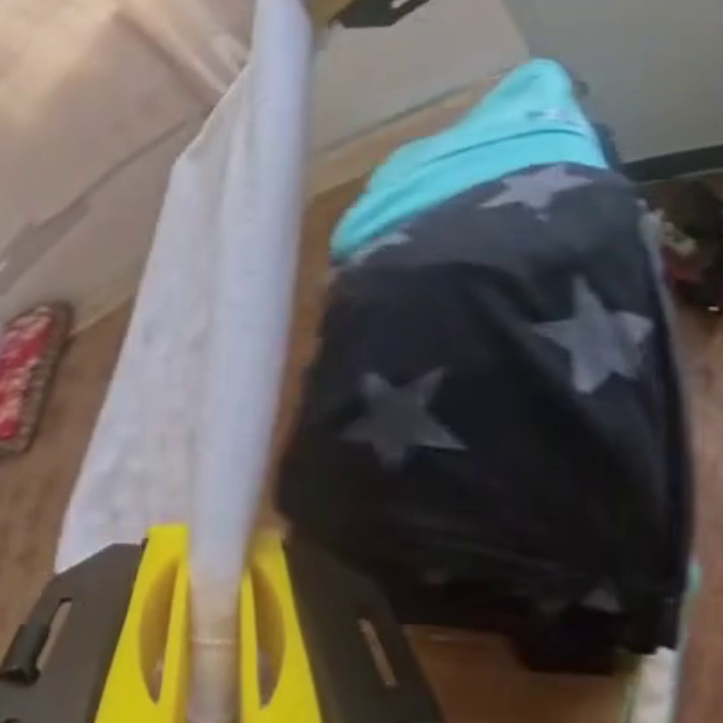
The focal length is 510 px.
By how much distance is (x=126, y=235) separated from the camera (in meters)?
1.538

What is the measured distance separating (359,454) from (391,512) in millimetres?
47

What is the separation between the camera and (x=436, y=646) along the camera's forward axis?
54.6 cm

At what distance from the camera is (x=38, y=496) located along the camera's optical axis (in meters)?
1.281

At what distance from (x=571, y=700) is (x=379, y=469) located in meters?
0.362

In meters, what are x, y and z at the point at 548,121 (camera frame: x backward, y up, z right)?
(-0.428, 0.213, 0.167)

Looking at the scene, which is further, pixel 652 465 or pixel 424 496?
pixel 424 496

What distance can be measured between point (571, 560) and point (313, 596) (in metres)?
0.240

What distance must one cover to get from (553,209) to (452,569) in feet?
0.779

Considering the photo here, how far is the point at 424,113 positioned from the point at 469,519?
121.0 cm

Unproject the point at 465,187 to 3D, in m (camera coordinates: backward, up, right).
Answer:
(-0.399, 0.136, 0.083)

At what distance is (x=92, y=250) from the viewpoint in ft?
5.194

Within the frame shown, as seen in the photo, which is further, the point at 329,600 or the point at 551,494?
the point at 551,494

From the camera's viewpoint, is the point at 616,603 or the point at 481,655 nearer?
the point at 616,603

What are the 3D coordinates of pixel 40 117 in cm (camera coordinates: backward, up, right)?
(-120.4, 75.8, -81.9)

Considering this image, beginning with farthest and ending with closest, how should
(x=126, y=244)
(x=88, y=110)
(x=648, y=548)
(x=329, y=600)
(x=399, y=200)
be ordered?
(x=126, y=244) → (x=88, y=110) → (x=399, y=200) → (x=648, y=548) → (x=329, y=600)

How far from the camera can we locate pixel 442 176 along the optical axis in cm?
44.1

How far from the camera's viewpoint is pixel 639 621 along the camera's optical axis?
11.08 inches

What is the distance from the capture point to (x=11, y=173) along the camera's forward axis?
1349mm

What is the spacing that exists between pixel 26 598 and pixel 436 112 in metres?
1.670

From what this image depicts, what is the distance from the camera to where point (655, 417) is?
0.282 meters

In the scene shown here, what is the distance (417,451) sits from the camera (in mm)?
334

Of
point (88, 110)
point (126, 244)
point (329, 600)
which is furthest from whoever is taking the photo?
point (126, 244)
